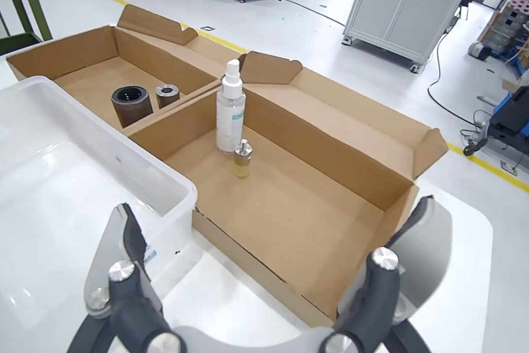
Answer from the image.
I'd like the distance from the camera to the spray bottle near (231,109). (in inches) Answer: Around 12.7in.
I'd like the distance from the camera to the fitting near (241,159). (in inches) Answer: Around 13.3in.
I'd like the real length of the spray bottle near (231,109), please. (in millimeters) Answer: I'd guess 138mm.
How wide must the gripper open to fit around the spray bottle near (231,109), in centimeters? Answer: Something like 3.9cm.
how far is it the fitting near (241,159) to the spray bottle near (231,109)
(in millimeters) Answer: Around 69mm.
